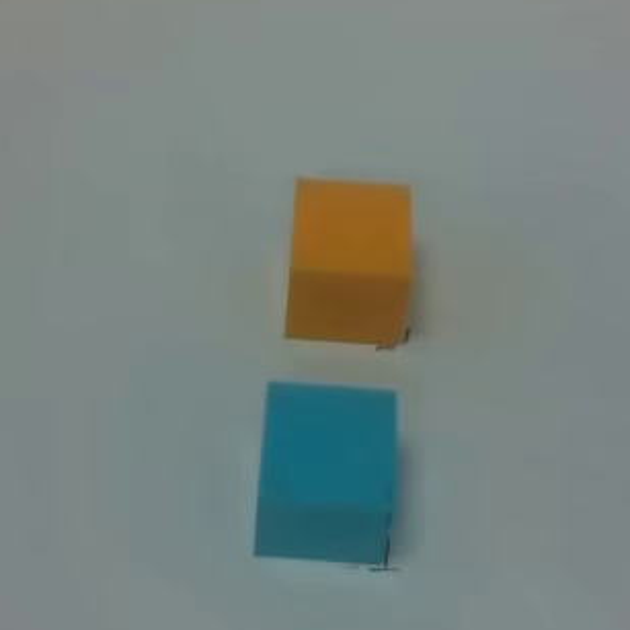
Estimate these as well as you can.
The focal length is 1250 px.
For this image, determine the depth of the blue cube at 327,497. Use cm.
The blue cube at 327,497 sits about 36 centimeters away.

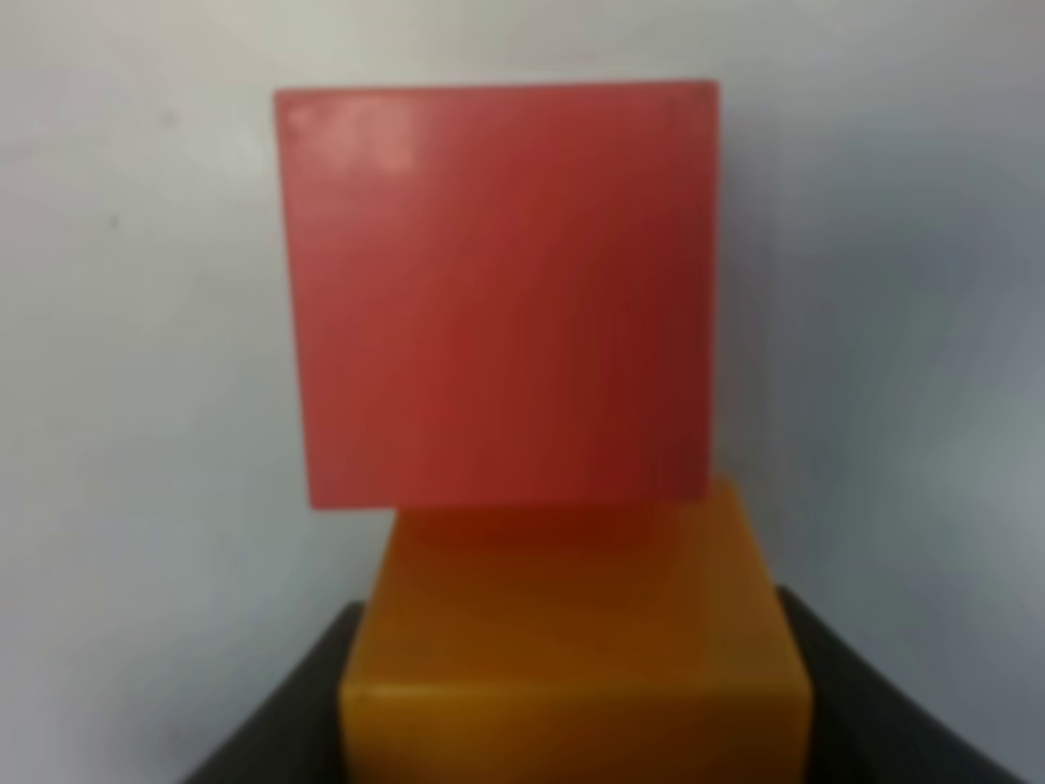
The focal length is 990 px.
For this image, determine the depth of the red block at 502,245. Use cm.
The red block at 502,245 sits about 10 centimeters away.

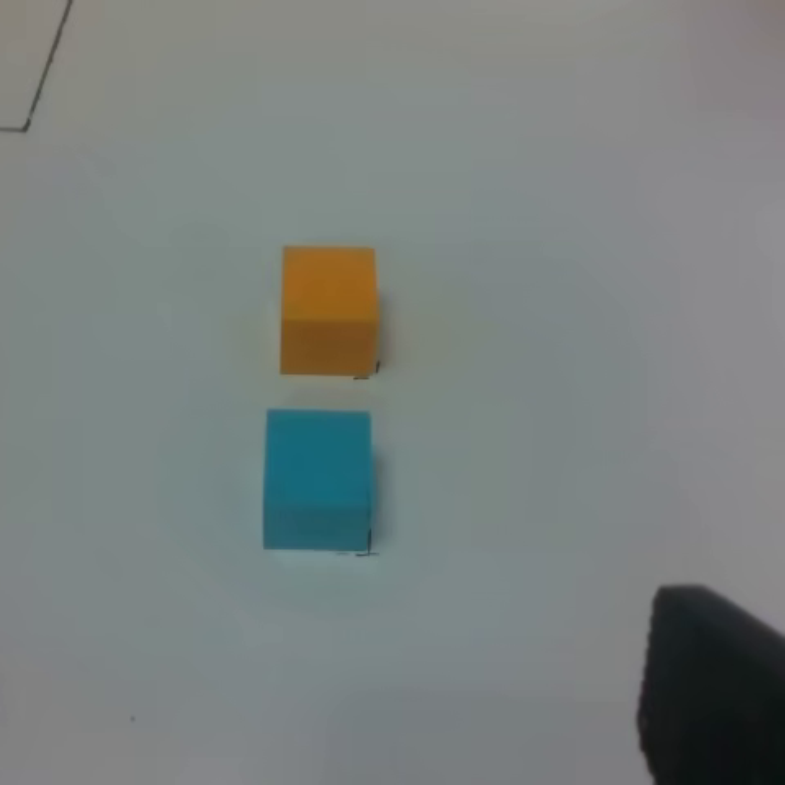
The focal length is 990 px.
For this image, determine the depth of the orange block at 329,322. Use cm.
The orange block at 329,322 sits about 41 centimeters away.

